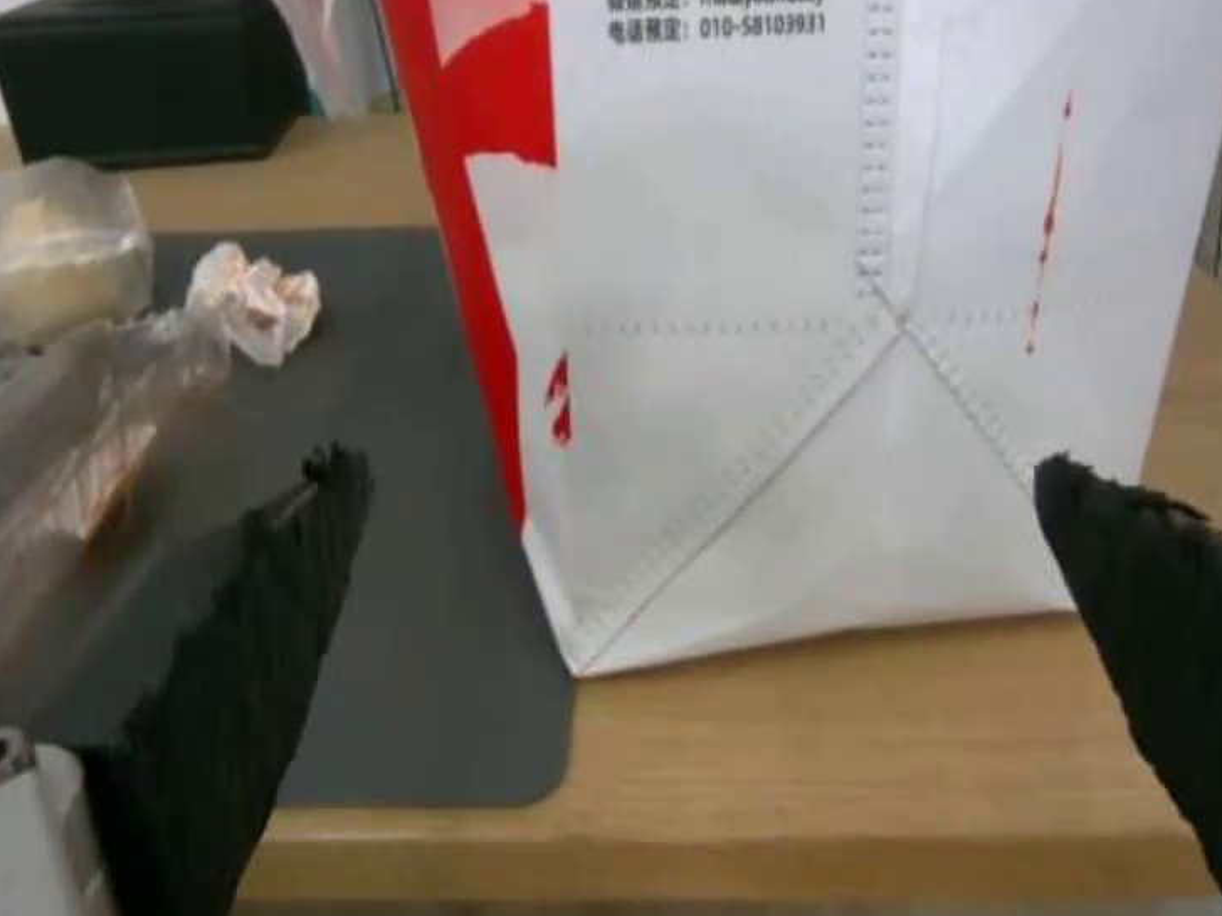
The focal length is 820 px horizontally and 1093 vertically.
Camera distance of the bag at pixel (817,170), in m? 0.230 metres
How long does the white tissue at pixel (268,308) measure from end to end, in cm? 7.8 centimetres
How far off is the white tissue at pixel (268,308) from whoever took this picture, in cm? 46.2 centimetres
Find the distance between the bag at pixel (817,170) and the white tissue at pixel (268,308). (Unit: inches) 13.7 inches
